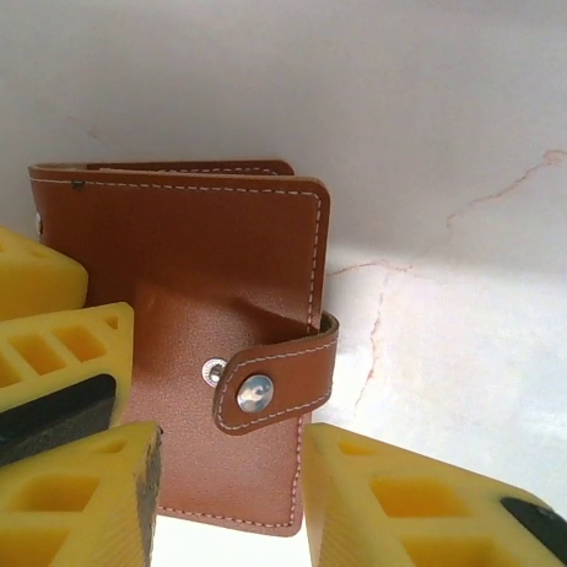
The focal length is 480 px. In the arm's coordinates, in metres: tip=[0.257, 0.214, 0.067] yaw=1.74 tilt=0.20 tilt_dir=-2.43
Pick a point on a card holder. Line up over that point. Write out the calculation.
Card holder: pixel (211, 247)
Where the gripper would land: (239, 394)
Error right in the image ≈ -0.009 m
Error up in the image ≈ 0.030 m
Image right, in the arm's axes = (cos(yaw), sin(yaw)) = (cos(1.74), sin(1.74)) = (-0.168, 0.986)
Image up, in the arm's axes = (-sin(yaw), cos(yaw)) = (-0.986, -0.168)
Move = error right · image right + error up · image up = -0.009 · (-0.168, 0.986) + 0.030 · (-0.986, -0.168) = (-0.028, -0.014) m
Target = tip + move = (0.257, 0.214) + (-0.028, -0.014) = (0.229, 0.200) m
Length of the move = √((-0.028)² + (-0.014)²) = 0.031 m
Lined up before moving (within 0.02 m)? 0.031 ≥ 0.02, so no
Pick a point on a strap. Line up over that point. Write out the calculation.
Strap: pixel (296, 365)
Where the gripper would land: (239, 394)
Error right in the image ≈ 0.013 m
Error up in the image ≈ 0.003 m
Image right, in the arm's axes = (cos(yaw), sin(yaw)) = (cos(1.74), sin(1.74)) = (-0.168, 0.986)
Image up, in the arm's axes = (-sin(yaw), cos(yaw)) = (-0.986, -0.168)
Move = error right · image right + error up · image up = 0.013 · (-0.168, 0.986) + 0.003 · (-0.986, -0.168) = (-0.005, 0.012) m
Target = tip + move = (0.257, 0.214) + (-0.005, 0.012) = (0.252, 0.226) m
Length of the move = √((-0.005)² + 0.012²) = 0.013 m
Lined up before moving (within 0.02 m)? 0.013 < 0.02, so yes
